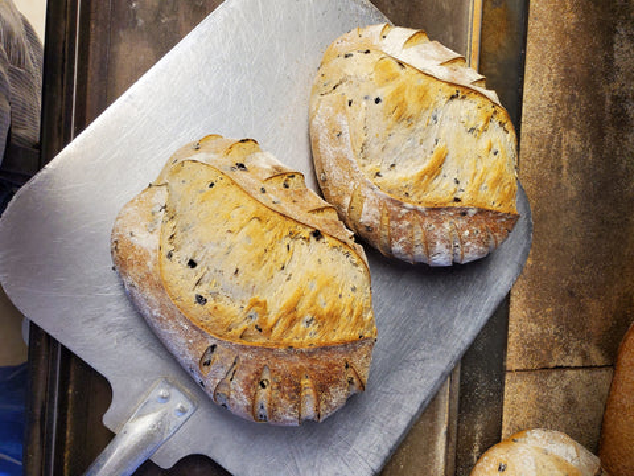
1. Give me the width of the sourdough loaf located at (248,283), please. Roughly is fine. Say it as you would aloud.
sixteen centimetres
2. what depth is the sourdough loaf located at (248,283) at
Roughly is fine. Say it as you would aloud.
fifty-seven centimetres
